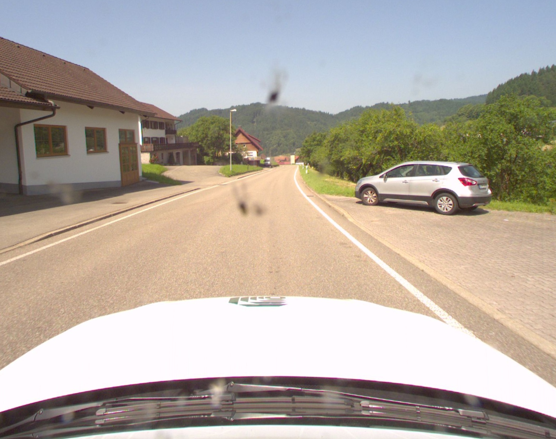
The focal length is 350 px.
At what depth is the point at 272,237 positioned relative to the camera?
24.9ft

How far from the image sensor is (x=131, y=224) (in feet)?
30.1

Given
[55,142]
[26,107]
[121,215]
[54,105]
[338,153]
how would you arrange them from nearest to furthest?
[121,215], [26,107], [54,105], [55,142], [338,153]

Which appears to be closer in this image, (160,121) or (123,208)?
(123,208)

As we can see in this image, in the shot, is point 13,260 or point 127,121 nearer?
point 13,260

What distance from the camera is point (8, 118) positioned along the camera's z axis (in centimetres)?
1317

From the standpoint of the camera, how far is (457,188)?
10.4m

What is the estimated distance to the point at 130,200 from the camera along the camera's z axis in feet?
49.7

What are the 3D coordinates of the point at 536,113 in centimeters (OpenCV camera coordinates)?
(1194, -491, 1658)

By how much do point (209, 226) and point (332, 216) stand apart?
3712 millimetres

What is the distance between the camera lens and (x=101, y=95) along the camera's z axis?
19504 mm

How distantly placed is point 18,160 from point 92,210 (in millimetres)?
5197

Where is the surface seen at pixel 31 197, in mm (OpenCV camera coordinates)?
(-10345, -890, 13886)

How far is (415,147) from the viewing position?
23713 millimetres

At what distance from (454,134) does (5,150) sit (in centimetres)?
2924

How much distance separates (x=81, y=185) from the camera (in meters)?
17.8

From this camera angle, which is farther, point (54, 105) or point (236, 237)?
point (54, 105)

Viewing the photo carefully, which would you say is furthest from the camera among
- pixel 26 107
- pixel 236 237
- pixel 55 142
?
pixel 55 142

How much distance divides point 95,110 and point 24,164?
6521 mm

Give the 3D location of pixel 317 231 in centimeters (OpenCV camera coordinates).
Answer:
(88, 24, 819)

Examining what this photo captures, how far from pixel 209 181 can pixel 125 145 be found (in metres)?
10.5

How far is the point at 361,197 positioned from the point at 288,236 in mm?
5959

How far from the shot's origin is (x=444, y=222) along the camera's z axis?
9.57m
